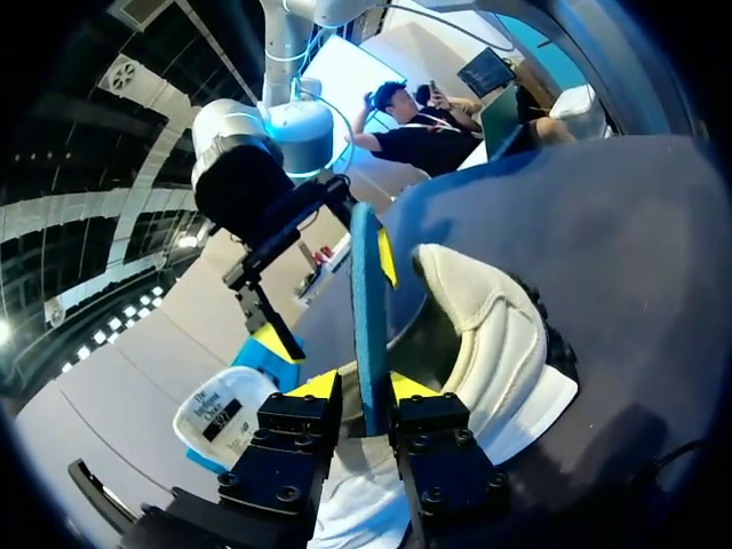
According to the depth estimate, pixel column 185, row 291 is 202 centimetres from the camera.
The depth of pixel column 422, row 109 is 119 centimetres.
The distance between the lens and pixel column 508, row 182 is 31 centimetres.
